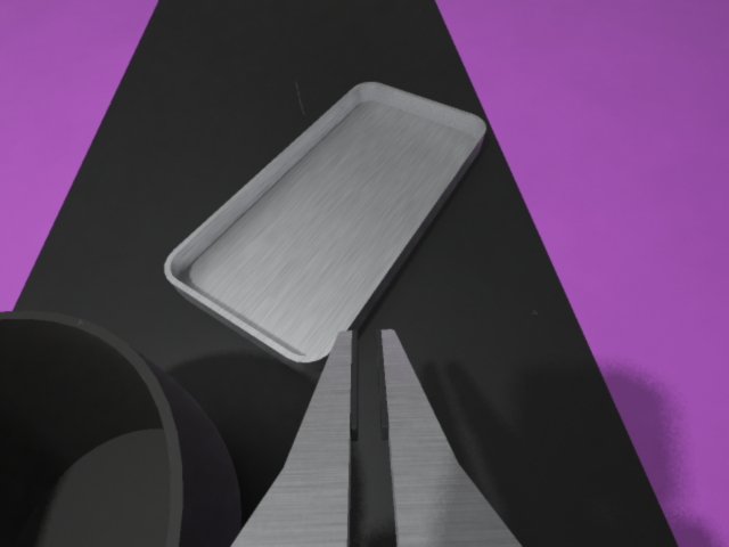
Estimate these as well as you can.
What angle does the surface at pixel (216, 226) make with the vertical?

About 1°.

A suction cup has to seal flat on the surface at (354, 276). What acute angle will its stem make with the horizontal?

About 90°.

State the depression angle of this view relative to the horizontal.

About 57°.

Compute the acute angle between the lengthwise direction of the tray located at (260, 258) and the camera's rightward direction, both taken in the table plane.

About 58°.

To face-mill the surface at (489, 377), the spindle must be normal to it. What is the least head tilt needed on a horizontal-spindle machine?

About 90°.

